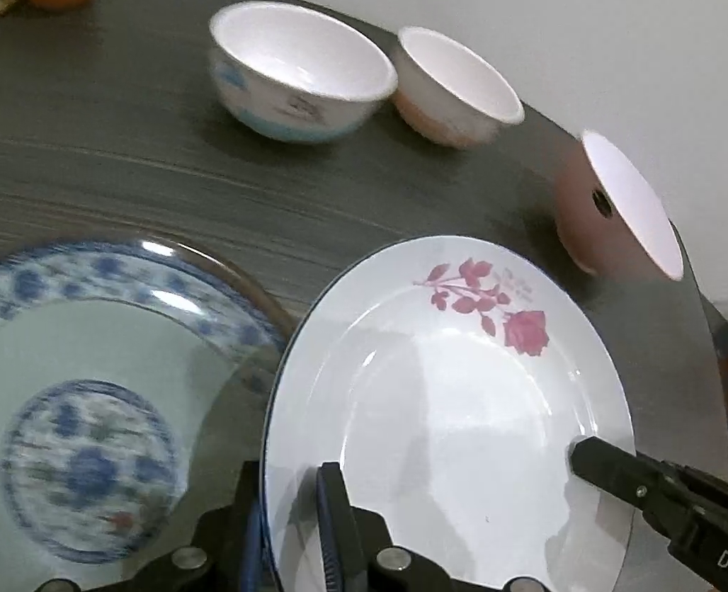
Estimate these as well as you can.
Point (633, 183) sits 35 centimeters from the camera.
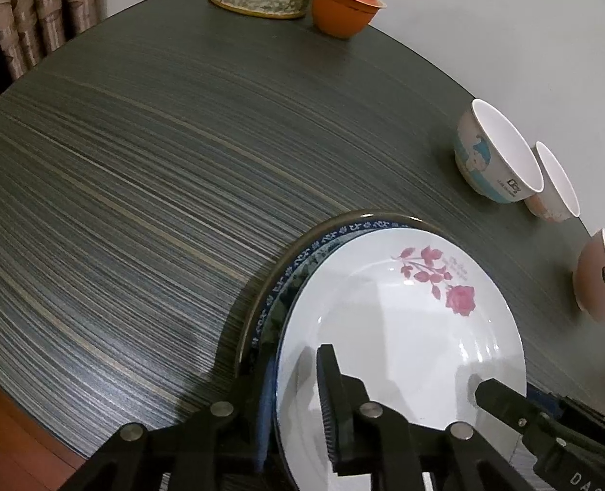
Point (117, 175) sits 15 centimeters from the camera.
